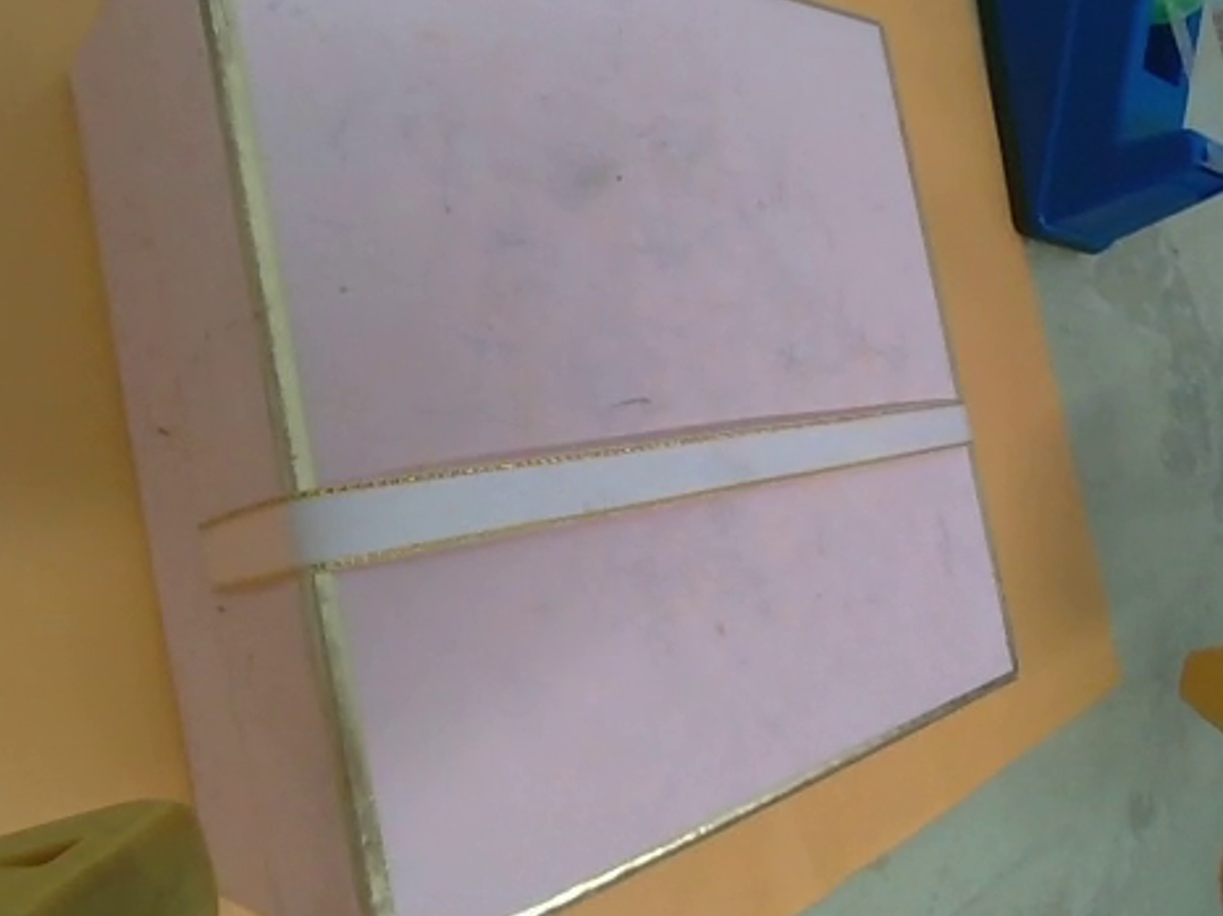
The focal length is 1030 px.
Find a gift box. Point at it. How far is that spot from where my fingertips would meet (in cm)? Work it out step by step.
Where the fingertips would meet: at (706, 833), depth ~ 9.4 cm
Gift box: at (555, 439), depth ~ 14.9 cm
Forward = object depth - fingertip depth = 14.9 - 9.4 = 5.5 cm
Right of the fingertips ~ -2.2 cm
Down from the fingertips ~ -3.7 cm
Distance = sqrt(forward**2 + right**2 + down**2) = sqrt(5.5**2 + (-2.2)**2 + (-3.7)**2) = 7.0 cm
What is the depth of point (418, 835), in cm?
12.6
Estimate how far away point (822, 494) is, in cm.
18.6
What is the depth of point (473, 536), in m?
0.14
